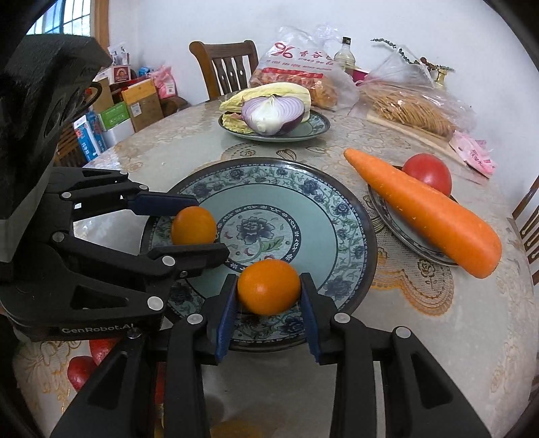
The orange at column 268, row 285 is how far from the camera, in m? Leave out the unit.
0.100

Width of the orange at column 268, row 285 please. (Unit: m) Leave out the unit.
0.033

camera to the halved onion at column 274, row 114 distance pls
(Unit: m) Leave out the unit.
0.241

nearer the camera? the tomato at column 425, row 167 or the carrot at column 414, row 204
carrot

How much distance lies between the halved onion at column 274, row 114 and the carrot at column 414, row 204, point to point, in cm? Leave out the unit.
19.8

